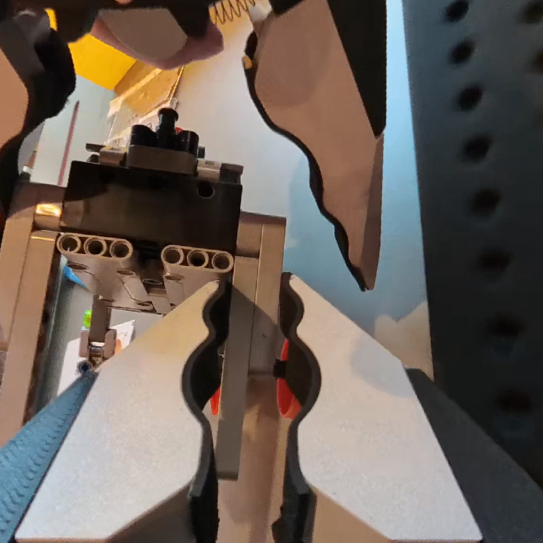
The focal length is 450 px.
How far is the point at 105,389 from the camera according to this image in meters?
0.087

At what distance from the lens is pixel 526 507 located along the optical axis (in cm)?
6.5

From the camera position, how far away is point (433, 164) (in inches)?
6.84

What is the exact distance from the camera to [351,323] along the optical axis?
0.109 meters

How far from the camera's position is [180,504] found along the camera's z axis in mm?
65

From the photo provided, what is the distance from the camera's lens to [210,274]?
14.9cm

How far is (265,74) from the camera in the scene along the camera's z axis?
126mm

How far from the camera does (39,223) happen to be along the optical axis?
0.146 meters

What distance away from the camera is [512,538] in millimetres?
61
